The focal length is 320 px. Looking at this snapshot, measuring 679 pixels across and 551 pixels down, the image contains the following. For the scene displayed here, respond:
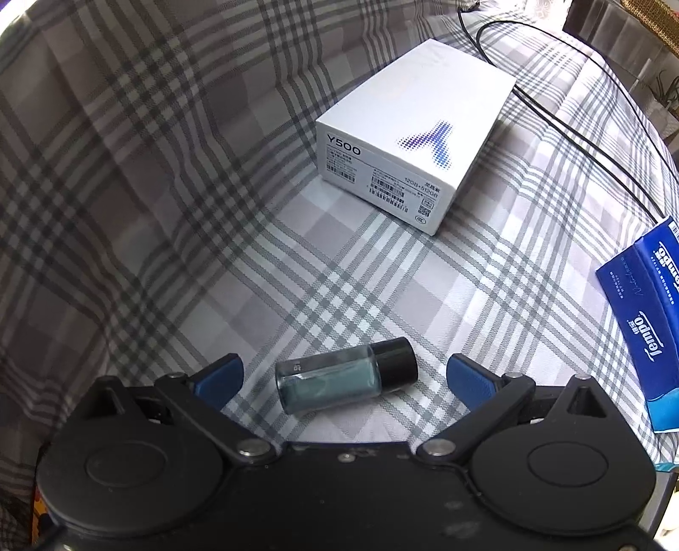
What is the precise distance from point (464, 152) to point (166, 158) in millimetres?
163

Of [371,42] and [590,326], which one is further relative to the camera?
[371,42]

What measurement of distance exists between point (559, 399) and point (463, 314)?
0.360 ft

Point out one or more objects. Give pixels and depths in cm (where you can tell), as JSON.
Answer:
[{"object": "small glass bottle", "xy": [335, 382]}, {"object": "plaid cloth", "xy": [382, 271], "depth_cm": 19.2}]

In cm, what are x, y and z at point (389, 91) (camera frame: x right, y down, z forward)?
(2.8, -12.6, 18.5)

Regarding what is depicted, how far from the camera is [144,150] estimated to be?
12.5 cm

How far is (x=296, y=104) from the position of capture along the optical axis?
0.19 m

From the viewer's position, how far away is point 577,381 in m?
0.08

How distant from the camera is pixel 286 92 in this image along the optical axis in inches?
7.16

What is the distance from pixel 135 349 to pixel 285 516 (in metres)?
0.15

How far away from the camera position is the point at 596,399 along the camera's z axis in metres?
0.07

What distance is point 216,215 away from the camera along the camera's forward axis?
0.18 meters

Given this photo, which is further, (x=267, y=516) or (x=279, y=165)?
(x=279, y=165)

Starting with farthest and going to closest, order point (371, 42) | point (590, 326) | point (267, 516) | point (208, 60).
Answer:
point (371, 42) > point (590, 326) > point (208, 60) > point (267, 516)

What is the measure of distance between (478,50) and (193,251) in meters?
0.40

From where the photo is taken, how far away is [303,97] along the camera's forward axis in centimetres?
19.2

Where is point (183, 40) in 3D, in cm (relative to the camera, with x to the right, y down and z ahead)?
(-8.3, -12.1, 11.1)

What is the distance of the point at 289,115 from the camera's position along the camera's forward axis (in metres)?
0.19
